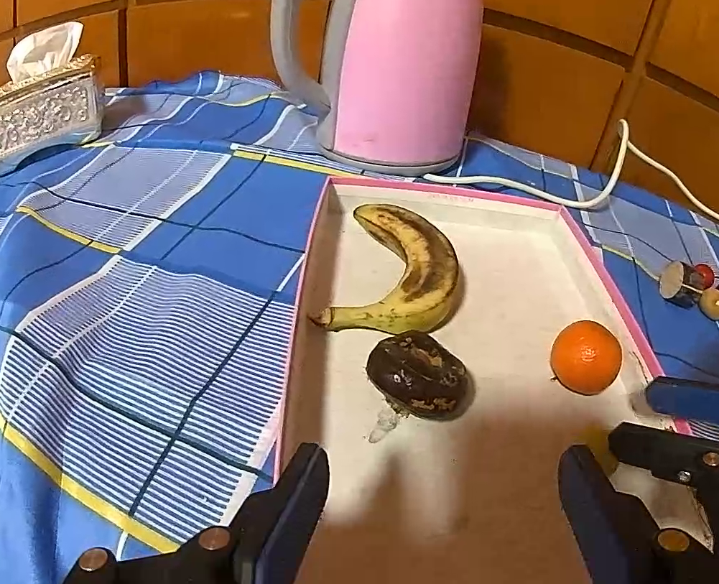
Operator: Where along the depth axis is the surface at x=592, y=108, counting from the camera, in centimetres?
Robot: Seen from the camera, the surface at x=592, y=108 lies at a depth of 46.5 cm.
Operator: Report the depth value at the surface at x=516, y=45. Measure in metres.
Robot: The surface at x=516, y=45 lies at roughly 0.451 m from the camera.
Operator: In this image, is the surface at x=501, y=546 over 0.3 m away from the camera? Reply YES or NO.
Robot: NO
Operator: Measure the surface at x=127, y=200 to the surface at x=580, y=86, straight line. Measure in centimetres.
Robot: In the real scene, the surface at x=127, y=200 and the surface at x=580, y=86 are separated by 51.0 cm, point to point.
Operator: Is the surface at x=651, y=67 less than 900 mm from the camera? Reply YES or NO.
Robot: YES
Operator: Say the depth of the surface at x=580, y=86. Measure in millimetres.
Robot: Seen from the camera, the surface at x=580, y=86 lies at a depth of 454 mm.
